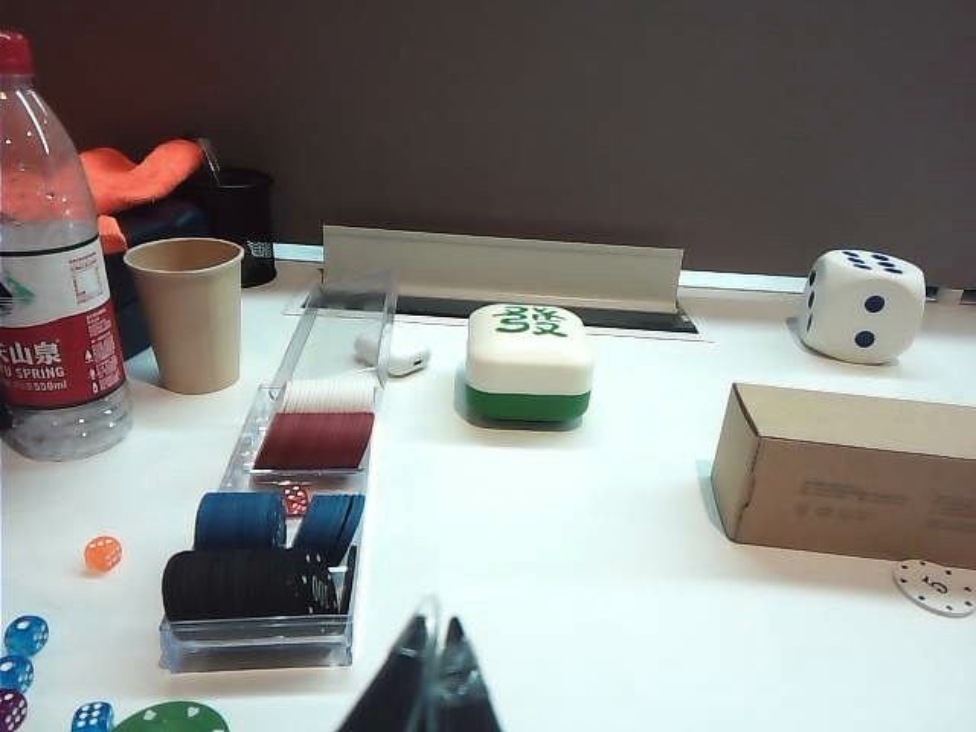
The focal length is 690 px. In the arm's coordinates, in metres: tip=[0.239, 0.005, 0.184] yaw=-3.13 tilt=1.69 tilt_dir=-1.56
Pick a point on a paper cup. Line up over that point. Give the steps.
Paper cup: at (188, 278)
Going straight down, the gripper lands: below the image
Gap right in the image ~ -0.190 m
Gap up in the image ~ 0.356 m
Image right, in the arm's axes = (cos(yaw), sin(yaw)) = (cos(-3.13), sin(-3.13)) = (-1.000, -0.012)
Image up, in the arm's axes = (-sin(yaw), cos(yaw)) = (0.012, -1.000)
Move = gap right * image right + gap up * image up = -0.190 * (-1.000, -0.012) + 0.356 * (0.012, -1.000) = (0.194, -0.354) m
New position = tip + move = (0.239, 0.005) + (0.194, -0.354) = (0.433, -0.349) m
Length of the move = sqrt(0.194**2 + (-0.354)**2) = 0.404 m
Lined up to begin with (within 0.02 m)? 0.404 >= 0.02, so no
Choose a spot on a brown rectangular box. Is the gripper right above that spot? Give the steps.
Brown rectangular box: at (818, 471)
Going straight down, the gripper lands: below the image
Gap right in the image ~ 0.174 m
Gap up in the image ~ 0.238 m
Image right, in the arm's axes = (cos(yaw), sin(yaw)) = (cos(-3.13), sin(-3.13)) = (-1.000, -0.012)
Image up, in the arm's axes = (-sin(yaw), cos(yaw)) = (0.012, -1.000)
Move = gap right * image right + gap up * image up = 0.174 * (-1.000, -0.012) + 0.238 * (0.012, -1.000) = (-0.171, -0.240) m
New position = tip + move = (0.239, 0.005) + (-0.171, -0.240) = (0.068, -0.235) m
Length of the move = sqrt((-0.171)**2 + (-0.240)**2) = 0.295 m
Lined up (within 0.02 m)? 0.295 >= 0.02, so no
